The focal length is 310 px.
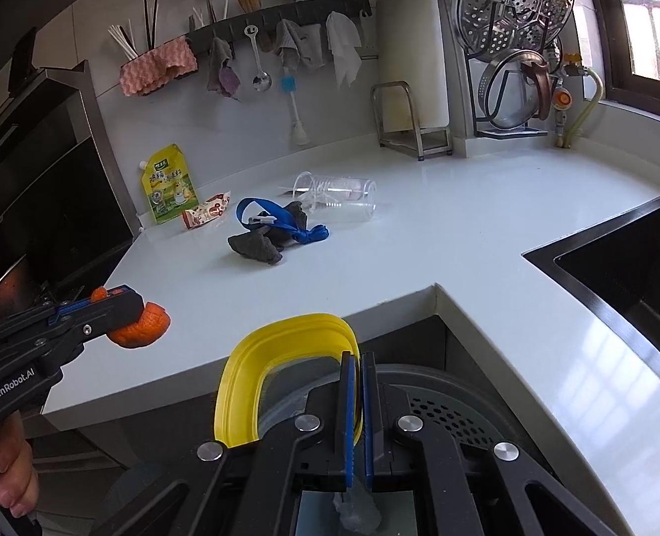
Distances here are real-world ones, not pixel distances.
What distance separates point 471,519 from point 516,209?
0.38m

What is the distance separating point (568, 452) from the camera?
0.11m

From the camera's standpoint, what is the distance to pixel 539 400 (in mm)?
137

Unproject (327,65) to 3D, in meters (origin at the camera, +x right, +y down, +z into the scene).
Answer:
(-0.017, -0.495, 0.630)

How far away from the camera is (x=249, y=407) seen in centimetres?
13.5

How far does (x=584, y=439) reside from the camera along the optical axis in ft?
0.34

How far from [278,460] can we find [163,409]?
26.6 cm

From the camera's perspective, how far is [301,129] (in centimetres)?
69.6

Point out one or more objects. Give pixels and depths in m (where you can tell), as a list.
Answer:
- yellow plastic lid (254, 366): 0.146 m
- stove hood (55, 177)
- bin (453, 406): 0.243 m

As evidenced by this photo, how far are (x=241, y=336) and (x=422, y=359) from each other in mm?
188

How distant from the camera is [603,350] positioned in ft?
0.47

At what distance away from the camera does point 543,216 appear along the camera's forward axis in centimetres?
30.3

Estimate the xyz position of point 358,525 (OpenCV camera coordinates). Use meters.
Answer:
(0.029, 0.333, 0.293)

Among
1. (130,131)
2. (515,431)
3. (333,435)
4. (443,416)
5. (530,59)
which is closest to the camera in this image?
(333,435)

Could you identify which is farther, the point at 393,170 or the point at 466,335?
the point at 393,170

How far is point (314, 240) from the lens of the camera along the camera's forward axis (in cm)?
36.6

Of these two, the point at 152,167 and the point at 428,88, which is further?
the point at 152,167

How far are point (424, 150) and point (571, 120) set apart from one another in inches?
15.39
